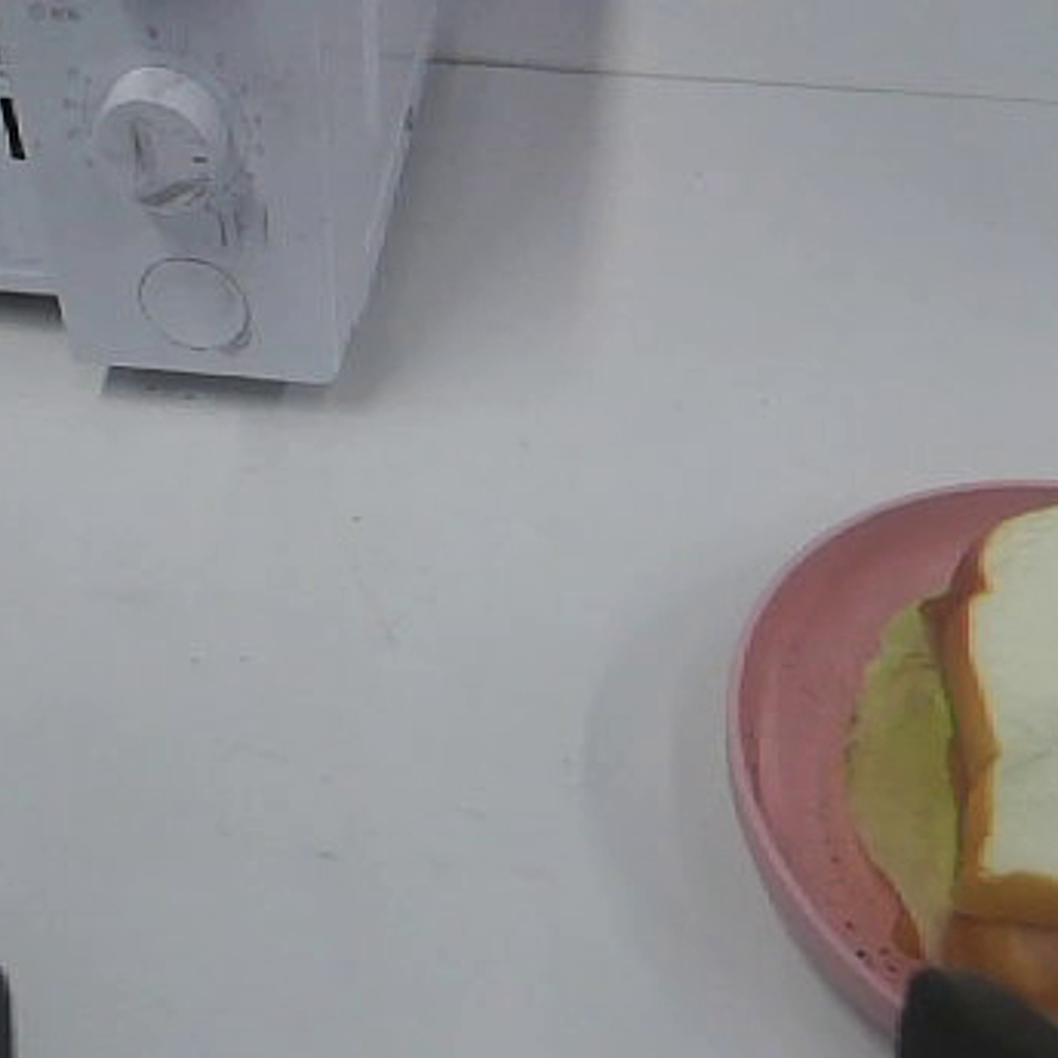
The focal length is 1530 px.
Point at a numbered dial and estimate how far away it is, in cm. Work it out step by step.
Location: (158, 124)
Endpoints: (125, 169), (216, 95)
Size in pixels = √((216 - 125)² + (169 - 95)²) = 117 px
Real size ≈ 3.4 cm
Depth = focal length · real size / size in pixels = 1530 · 3.4 / 117 = 44.5 cm
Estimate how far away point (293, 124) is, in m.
0.448
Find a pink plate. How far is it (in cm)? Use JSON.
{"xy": [813, 632], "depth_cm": 45.3}
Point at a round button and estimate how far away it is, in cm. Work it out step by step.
Location: (192, 299)
Endpoints: (156, 265), (235, 344)
Size in pixels = √((235 - 156)² + (344 - 265)²) = 112 px
Real size ≈ 3.5 cm
Depth = focal length · real size / size in pixels = 1530 · 3.5 / 112 = 47.8 cm
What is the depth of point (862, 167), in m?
0.645
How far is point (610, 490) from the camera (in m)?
0.518
